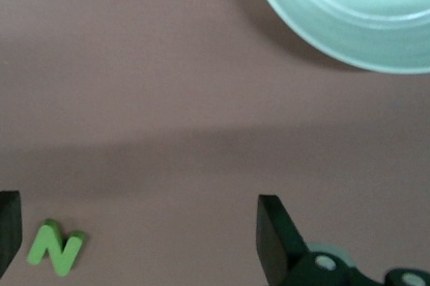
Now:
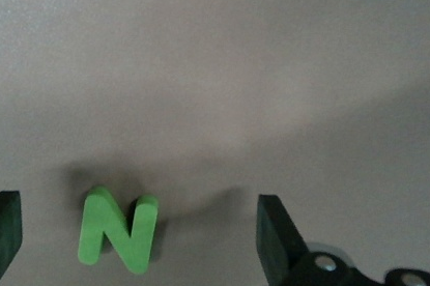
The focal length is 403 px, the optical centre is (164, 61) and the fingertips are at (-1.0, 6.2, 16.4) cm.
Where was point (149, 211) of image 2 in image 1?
[77, 241]
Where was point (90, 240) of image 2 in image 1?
[37, 251]
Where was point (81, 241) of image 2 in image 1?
[31, 250]
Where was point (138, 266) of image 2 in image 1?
[62, 272]
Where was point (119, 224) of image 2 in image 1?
[57, 245]
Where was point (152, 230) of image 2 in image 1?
[76, 252]
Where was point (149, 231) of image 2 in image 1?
[74, 253]
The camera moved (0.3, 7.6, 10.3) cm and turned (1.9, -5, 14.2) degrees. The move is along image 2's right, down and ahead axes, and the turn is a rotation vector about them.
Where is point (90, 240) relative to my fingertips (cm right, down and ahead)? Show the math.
Same point in image 1: (37, 251)
Lens distortion: small
Corrected for the turn = (37, 251) rotated by (-1.9, 5, -14.2) degrees = (124, 285)
Shift in y = 285 - 240 = 45 px
Pixels from centre = 285 - 61 = 224 px
Depth = (focal length * move down - pixels from centre * move ahead) / shift = (403 * 7.6 - 224 * 10.3) / 45 = (3062.8 - 2307.2) / 45 = 755.6 / 45 = 16.8 cm
Right of the camera = (x - centre x) * depth / focal length = (90 - 164) * 16.8 / 403 = -3.1 cm
Down from the camera = (y - centre y) * depth / focal length = (240 - 61) * 16.8 / 403 = 7.5 cm
From the fingertips = (right, down, depth) - fingertips = (-3.1, 7.5, 16.8) - (-1.0, 6.2, 16.4) = (-2.1, 1.3, 0.4) cm
Between the fingers? maybe
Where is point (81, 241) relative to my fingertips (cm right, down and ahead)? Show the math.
Same point in image 1: (31, 250)
Lens distortion: small
Corrected for the turn = (31, 250) rotated by (-1.9, 5, -14.2) degrees = (118, 285)
Shift in y = 285 - 241 = 44 px
Pixels from centre = 285 - 61 = 224 px
Depth = (focal length * move down - pixels from centre * move ahead) / shift = (403 * 7.6 - 224 * 10.3) / 44 = (3062.8 - 2307.2) / 44 = 755.6 / 44 = 17.2 cm
Right of the camera = (x - centre x) * depth / focal length = (81 - 164) * 17.2 / 403 = -3.5 cm
Down from the camera = (y - centre y) * depth / focal length = (241 - 61) * 17.2 / 403 = 7.7 cm
From the fingertips = (right, down, depth) - fingertips = (-3.5, 7.7, 17.2) - (-1.0, 6.2, 16.4) = (-2.5, 1.5, 0.8) cm
Between the fingers? maybe
